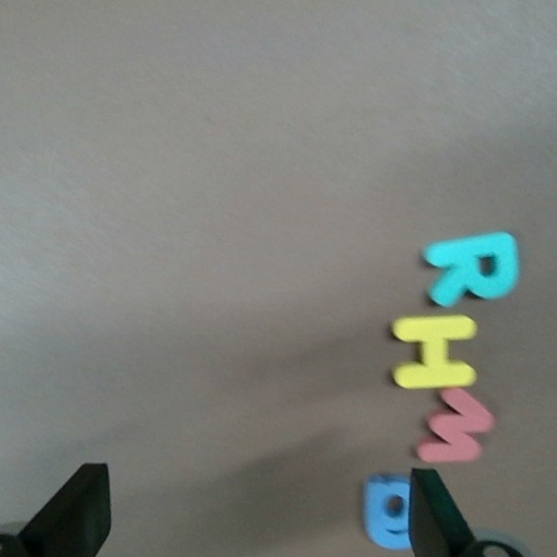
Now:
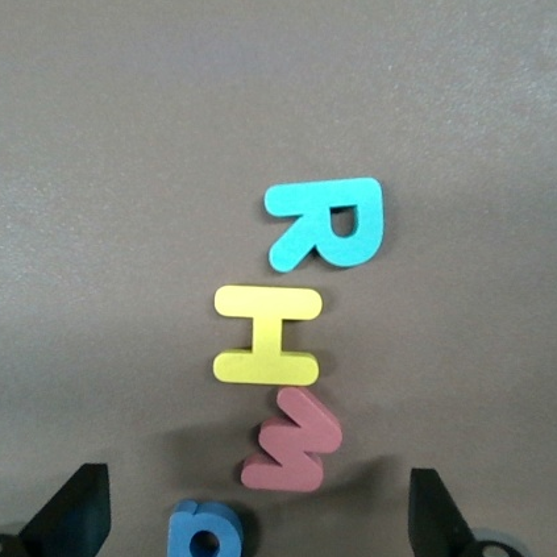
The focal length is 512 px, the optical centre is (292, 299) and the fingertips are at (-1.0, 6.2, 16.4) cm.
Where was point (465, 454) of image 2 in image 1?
out of view
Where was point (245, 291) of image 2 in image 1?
[418, 321]
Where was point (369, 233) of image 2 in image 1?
[507, 273]
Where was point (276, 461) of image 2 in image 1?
[445, 441]
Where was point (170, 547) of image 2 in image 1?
[367, 507]
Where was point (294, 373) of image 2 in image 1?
[458, 377]
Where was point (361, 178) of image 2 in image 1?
[498, 233]
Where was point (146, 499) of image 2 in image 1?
[342, 474]
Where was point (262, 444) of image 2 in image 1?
[434, 429]
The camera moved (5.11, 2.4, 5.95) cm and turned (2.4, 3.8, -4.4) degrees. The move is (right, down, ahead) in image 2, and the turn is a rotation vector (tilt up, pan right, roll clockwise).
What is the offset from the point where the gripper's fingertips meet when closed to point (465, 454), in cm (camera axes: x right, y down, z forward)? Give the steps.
Match in image 1: out of view, so can't triangulate
Depth by eye ≈ 16.5 cm
Right of the camera = (x - centre x) · depth / focal length = (465 - 292) · 16.5 / 512 = 5.6 cm
Down from the camera = (y - centre y) · depth / focal length = (454 - 299) · 16.5 / 512 = 5.0 cm
From the fingertips = (right, down, depth) - fingertips = (5.6, 5.0, 16.5) - (-1.0, 6.2, 16.4) = (6.6, -1.2, 0.1) cm
Would closing now pinch that exact spot? no
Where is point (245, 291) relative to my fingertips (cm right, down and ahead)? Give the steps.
Match in image 1: (418, 321)
Lens distortion: small
With the camera's turn undone = (418, 321) rotated by (-2.4, -3.8, 4.4) degrees = (380, 350)
Disparity in x = 380 - 245 = 135 px
Pixels from centre = 380 - 292 = 88 px
Depth = (focal length · move right - pixels from centre · move ahead) / disparity = (512 · 5.11 - 88 · 5.95) / 135 = (2616.32 - 523.6) / 135 = 2092.72 / 135 = 15.5 cm
Right of the camera = (x - centre x) · depth / focal length = (245 - 292) · 15.5 / 512 = -1.4 cm
Down from the camera = (y - centre y) · depth / focal length = (291 - 299) · 15.5 / 512 = -0.2 cm
From the fingertips = (right, down, depth) - fingertips = (-1.4, -0.2, 15.5) - (-1.0, 6.2, 16.4) = (-0.4, -6.4, -0.9) cm
Would closing now pinch that exact spot? no
